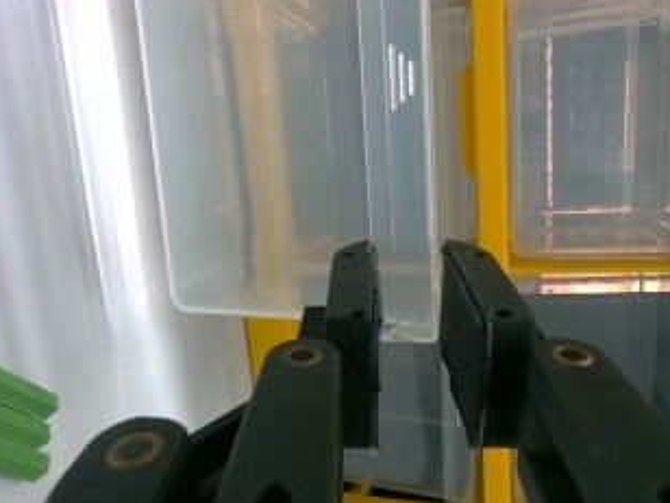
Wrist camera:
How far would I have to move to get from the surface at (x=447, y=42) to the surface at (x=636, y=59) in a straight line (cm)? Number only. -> 6.9
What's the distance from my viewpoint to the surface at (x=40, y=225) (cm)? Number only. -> 13.2
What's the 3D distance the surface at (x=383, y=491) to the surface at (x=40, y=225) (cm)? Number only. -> 19.3
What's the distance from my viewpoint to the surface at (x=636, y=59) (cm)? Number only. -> 16.4
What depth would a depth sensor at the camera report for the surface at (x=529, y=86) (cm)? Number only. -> 17.7
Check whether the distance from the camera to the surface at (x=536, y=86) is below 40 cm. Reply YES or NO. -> YES
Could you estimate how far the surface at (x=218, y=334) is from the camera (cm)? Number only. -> 20.5
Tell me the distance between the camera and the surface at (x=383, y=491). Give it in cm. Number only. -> 23.4
